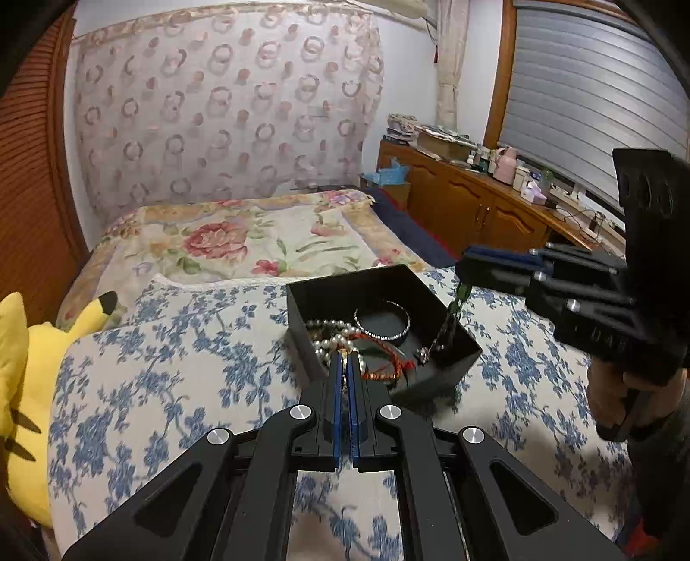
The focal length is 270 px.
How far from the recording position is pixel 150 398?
0.582ft

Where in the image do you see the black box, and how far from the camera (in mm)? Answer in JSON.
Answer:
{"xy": [450, 354], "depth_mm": 231}

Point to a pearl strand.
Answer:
(332, 341)

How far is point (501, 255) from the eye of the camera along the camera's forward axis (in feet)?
0.460

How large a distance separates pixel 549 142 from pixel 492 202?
710 mm

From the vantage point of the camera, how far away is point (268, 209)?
1.140m

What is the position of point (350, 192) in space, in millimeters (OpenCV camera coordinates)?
(32, -551, 1376)

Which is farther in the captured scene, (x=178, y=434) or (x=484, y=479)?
(x=178, y=434)

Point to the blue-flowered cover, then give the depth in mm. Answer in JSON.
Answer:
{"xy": [173, 345], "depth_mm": 227}

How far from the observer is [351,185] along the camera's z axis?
2.096 metres

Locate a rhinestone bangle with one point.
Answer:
[382, 321]

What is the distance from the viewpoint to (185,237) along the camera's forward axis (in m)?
0.900

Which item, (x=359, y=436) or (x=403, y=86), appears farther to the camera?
(x=403, y=86)

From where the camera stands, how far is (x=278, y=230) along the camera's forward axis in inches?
39.79

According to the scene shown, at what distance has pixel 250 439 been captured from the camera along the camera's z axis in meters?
0.071

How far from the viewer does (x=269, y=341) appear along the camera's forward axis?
0.824ft

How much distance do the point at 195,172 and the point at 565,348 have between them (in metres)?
2.078

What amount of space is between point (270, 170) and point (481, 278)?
6.503 feet

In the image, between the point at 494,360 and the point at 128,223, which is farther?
the point at 128,223

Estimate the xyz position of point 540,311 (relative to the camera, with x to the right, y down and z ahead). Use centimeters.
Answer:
(9.3, 0.8, 10.1)

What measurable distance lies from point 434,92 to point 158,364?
8.453 feet
